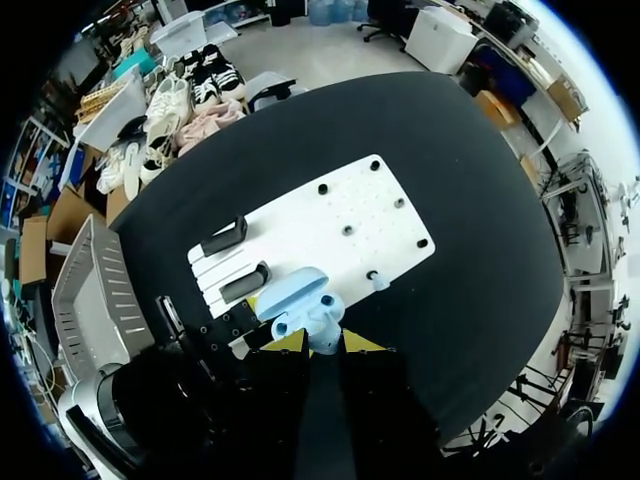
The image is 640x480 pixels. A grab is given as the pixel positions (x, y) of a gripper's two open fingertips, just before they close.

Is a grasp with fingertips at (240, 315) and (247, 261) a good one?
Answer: Yes

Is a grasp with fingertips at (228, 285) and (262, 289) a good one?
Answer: No

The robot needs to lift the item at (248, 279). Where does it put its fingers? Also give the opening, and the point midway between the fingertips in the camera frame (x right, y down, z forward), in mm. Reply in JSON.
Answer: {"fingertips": [[228, 306], [269, 254]], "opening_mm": 82, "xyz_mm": [-90, 36, 235]}

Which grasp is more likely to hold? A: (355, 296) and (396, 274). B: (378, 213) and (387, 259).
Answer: A

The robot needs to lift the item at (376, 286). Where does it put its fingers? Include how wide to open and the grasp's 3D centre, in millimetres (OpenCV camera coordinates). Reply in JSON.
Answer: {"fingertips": [[368, 261], [381, 298]], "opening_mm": 46, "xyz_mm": [59, 34, 240]}

